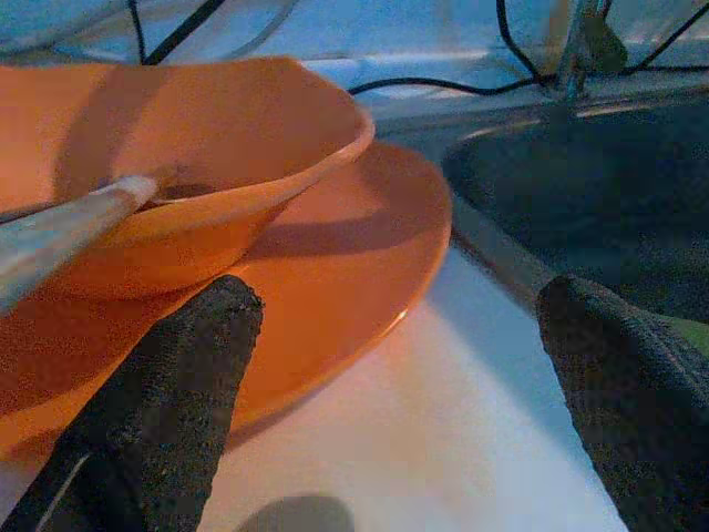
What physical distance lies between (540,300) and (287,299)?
9.8cm

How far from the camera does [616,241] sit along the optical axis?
46.5 cm

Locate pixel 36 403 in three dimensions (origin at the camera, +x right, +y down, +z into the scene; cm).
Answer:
(-8.4, 3.5, 11.4)

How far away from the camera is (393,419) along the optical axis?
13.5 centimetres

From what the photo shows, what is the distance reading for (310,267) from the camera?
0.187m

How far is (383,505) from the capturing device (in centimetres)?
11.5

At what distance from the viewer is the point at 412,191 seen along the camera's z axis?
228mm

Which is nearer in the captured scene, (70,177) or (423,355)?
(423,355)

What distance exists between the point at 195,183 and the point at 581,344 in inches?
7.72

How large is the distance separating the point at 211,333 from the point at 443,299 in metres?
0.121

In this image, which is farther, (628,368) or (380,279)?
(380,279)

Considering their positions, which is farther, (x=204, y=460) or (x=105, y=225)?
(x=105, y=225)

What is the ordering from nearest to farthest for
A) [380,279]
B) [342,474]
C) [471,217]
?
1. [342,474]
2. [380,279]
3. [471,217]

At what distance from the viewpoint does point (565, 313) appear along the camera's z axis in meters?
0.089

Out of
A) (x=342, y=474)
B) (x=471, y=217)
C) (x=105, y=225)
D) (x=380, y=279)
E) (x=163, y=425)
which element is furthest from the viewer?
(x=471, y=217)

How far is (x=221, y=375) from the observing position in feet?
0.256

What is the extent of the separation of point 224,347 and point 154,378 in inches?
0.69

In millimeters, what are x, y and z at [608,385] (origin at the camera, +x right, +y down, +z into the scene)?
(42, 20, 74)

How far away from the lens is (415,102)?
1.286ft

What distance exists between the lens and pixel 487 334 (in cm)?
16.7

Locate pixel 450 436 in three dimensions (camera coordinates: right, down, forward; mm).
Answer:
(26, 50, 131)

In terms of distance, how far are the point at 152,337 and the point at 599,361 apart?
0.076m

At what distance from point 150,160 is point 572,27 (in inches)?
15.05
